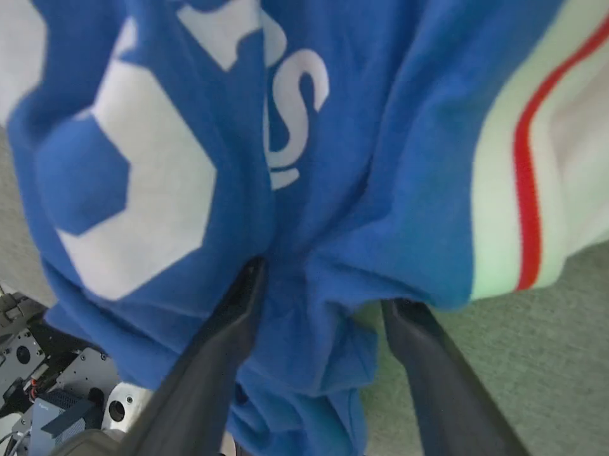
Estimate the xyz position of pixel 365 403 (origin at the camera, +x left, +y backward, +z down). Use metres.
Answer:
(-0.022, -0.113, 0.064)

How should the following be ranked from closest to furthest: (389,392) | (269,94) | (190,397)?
(190,397)
(269,94)
(389,392)

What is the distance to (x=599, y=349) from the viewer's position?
83 millimetres

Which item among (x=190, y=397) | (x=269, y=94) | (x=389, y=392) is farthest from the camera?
(x=389, y=392)

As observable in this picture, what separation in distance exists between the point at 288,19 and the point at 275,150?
0.033 meters

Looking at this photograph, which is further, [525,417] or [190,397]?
[525,417]

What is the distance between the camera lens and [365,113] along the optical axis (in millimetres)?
80

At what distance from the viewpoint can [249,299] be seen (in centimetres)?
8.7

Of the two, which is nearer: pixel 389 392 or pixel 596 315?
pixel 596 315

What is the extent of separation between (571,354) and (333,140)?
9.3 cm

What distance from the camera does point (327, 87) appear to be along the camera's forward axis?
0.268 ft

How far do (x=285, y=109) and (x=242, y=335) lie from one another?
61 millimetres

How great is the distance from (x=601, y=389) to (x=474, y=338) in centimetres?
4.0

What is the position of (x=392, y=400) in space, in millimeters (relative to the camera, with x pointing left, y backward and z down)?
(-31, -108, 61)

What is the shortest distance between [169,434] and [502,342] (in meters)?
0.091

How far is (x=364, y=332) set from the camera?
103 millimetres

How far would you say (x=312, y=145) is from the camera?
0.088 metres

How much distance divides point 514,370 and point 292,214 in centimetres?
8.3

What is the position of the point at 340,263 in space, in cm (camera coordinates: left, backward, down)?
(-1.0, -8.9, 1.0)

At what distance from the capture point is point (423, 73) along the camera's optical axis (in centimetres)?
6.6

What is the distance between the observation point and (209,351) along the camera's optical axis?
7.3 cm

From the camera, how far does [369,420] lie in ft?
0.375
